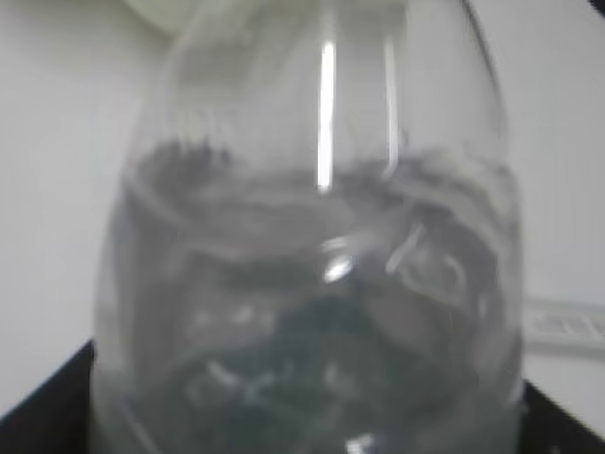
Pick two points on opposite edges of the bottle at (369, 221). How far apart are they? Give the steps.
Physical size: about 14.6 cm
Opposite edges: (112, 221), (517, 221)
Size in pixels = 517 - 112 = 405 px
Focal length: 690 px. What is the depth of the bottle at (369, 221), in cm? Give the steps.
Depth = focal length * physical size / size in pixels = 690 * 14.6 / 405 = 24.9 cm
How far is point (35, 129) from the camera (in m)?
0.240
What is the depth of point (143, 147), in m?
0.245
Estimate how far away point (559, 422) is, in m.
0.088
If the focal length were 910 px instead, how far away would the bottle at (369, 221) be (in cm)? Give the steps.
Depth = focal length * physical size / size in pixels = 910 * 14.6 / 405 = 32.8 cm
